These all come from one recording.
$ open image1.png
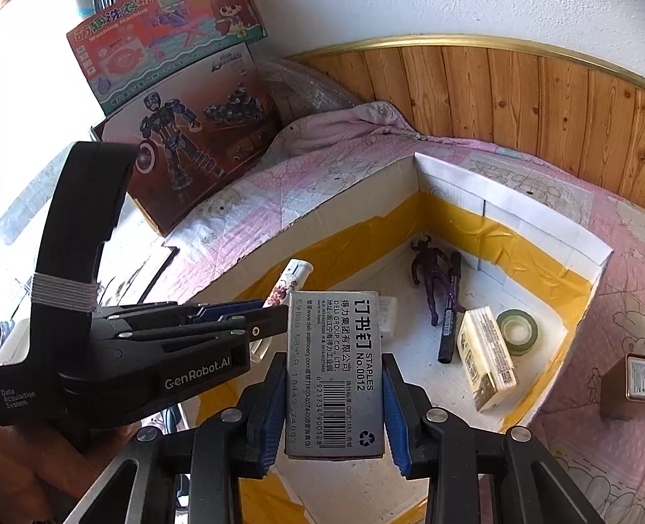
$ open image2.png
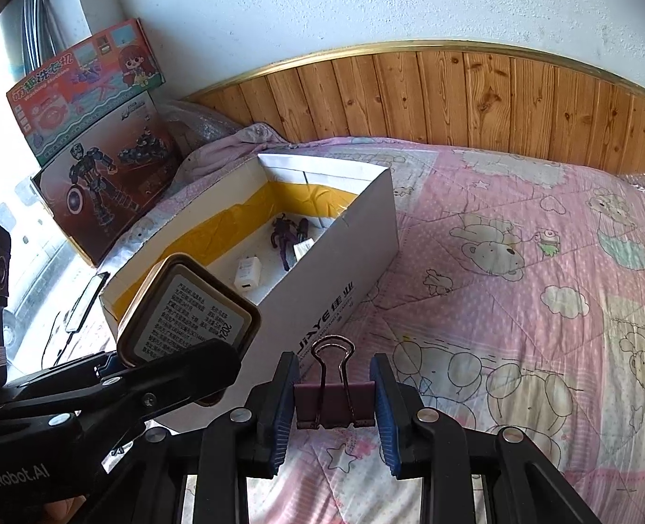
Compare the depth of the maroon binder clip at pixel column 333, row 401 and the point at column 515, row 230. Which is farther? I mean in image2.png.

point at column 515, row 230

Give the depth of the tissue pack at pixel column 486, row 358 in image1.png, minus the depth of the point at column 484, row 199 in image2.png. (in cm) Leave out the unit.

-20.9

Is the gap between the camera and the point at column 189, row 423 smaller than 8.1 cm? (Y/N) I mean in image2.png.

N.

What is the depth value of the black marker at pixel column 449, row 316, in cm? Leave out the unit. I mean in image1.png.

25.7

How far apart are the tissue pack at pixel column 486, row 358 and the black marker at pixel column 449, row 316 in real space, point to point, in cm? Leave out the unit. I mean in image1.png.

7.9

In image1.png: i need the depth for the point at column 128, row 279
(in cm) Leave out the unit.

54.9

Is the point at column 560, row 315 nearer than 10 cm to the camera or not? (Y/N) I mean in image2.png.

N.

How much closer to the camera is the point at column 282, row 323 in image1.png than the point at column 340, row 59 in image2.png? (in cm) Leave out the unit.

32.1

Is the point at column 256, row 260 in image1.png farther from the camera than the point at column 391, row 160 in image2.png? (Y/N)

N.

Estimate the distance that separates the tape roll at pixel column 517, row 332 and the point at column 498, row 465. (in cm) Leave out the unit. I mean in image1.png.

22.1

